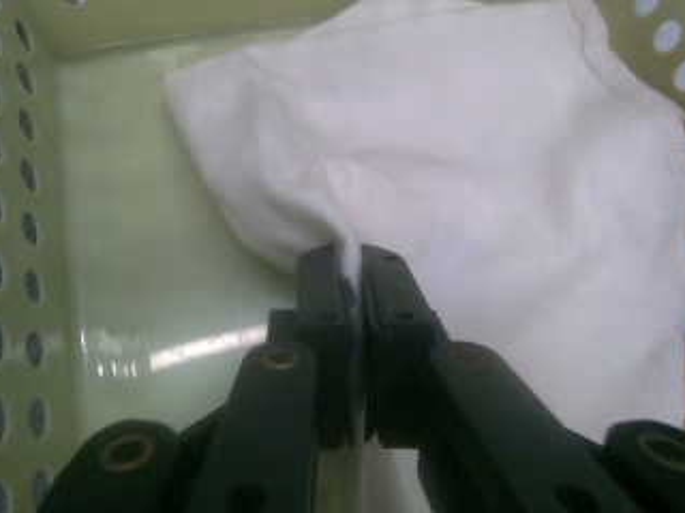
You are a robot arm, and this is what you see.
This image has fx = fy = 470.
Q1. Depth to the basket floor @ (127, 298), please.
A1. around 127mm

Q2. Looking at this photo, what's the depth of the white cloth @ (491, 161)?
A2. around 125mm

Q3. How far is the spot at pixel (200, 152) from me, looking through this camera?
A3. around 123mm

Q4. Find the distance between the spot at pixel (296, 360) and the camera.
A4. around 71mm

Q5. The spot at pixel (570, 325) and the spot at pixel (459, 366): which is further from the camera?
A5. the spot at pixel (570, 325)

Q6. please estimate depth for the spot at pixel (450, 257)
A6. around 108mm

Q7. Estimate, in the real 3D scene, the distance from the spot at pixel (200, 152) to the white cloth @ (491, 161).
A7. around 77mm

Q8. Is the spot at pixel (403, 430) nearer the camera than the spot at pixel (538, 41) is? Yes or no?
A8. yes

